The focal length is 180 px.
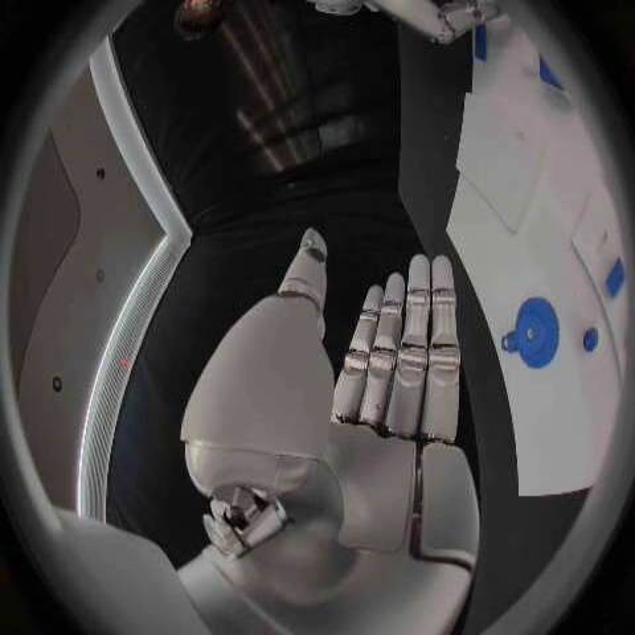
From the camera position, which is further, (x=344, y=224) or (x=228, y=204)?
(x=228, y=204)

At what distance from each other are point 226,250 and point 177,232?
2.210 feet

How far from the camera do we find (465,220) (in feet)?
0.799

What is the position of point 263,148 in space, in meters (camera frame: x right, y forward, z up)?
(-0.374, 0.968, 0.903)

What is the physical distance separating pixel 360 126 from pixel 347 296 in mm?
845

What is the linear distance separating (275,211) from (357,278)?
0.829 meters

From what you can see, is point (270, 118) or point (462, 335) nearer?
point (462, 335)

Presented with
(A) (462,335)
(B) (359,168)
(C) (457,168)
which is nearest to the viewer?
(C) (457,168)

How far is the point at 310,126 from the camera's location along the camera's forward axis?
859 millimetres

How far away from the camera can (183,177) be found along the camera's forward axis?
105.6 centimetres

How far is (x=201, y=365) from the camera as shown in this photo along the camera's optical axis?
2.662 feet

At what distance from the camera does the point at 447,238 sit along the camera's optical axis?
31.5 cm

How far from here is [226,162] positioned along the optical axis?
3.342ft

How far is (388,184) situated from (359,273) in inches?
27.21

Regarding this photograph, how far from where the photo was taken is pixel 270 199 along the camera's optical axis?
1254 millimetres

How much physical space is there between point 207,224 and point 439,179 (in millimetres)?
1798

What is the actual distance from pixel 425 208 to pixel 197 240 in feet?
5.953

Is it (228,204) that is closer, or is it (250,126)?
(250,126)

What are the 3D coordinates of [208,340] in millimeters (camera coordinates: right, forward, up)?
(-616, 884, -95)

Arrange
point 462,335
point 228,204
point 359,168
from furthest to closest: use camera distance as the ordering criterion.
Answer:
point 228,204, point 359,168, point 462,335

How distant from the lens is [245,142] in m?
0.923

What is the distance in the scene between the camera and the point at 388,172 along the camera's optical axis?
40.26 inches

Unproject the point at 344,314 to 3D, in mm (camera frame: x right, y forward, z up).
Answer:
(102, 763, 17)
